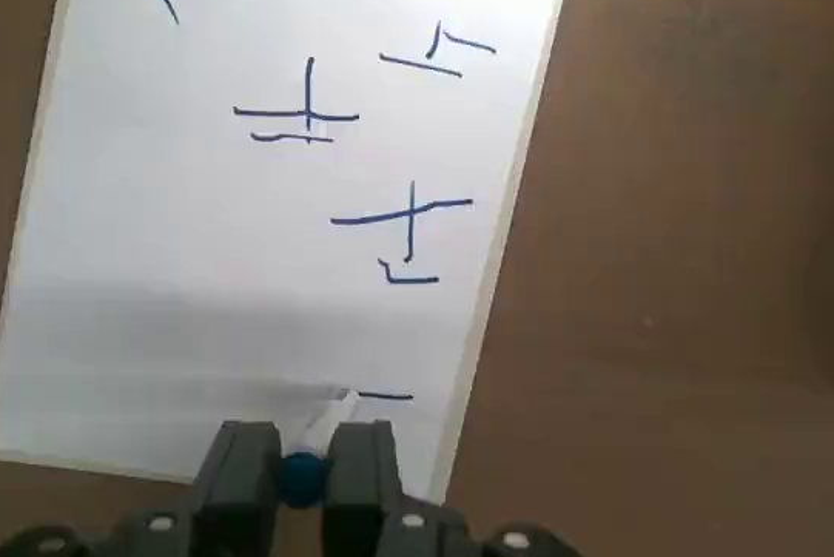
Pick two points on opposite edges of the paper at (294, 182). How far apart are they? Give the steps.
Physical span ≈ 21.8 cm
Endpoints: (36, 135), (506, 222)
Apparent span = sqrt((506 - 36)^2 + (222 - 135)^2) = 478 px
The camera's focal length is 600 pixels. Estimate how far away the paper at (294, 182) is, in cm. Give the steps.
Depth = focal length * physical span / apparent span = 600 * 21.8 / 478 = 27.4 cm
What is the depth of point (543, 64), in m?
0.288
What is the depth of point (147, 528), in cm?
10.0
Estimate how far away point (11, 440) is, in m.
0.265
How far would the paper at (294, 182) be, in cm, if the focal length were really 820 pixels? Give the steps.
Depth = focal length * physical span / apparent span = 820 * 21.8 / 478 = 37.4 cm
